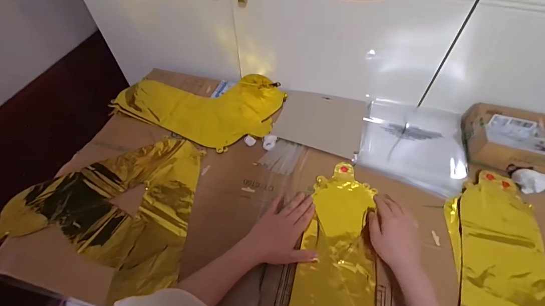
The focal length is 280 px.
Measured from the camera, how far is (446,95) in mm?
656

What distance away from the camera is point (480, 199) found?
1.843 ft

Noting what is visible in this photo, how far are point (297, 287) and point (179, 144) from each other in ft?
1.303

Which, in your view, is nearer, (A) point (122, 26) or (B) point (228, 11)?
(B) point (228, 11)

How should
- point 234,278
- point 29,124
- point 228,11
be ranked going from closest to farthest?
1. point 234,278
2. point 228,11
3. point 29,124

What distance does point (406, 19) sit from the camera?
0.573 meters

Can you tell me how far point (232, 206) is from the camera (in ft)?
1.832

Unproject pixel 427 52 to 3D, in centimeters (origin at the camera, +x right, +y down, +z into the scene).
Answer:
(33.0, -21.3, 60.2)

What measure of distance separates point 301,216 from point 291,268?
0.094 meters

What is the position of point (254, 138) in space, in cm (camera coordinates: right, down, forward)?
(-4.2, -3.3, 65.5)

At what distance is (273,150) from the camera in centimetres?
63.8

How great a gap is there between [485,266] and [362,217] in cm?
21.3

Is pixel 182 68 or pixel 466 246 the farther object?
pixel 182 68

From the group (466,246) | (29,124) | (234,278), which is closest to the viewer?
(234,278)

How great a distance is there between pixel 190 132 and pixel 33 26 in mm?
764

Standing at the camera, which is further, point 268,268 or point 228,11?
point 228,11

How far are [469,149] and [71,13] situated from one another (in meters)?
1.379

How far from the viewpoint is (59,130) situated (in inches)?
37.56

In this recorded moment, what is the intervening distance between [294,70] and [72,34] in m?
0.964

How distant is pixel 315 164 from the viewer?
613 millimetres

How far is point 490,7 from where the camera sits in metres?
0.508

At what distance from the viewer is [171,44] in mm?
1052

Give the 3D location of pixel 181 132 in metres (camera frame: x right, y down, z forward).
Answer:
(-0.218, -0.050, 0.676)
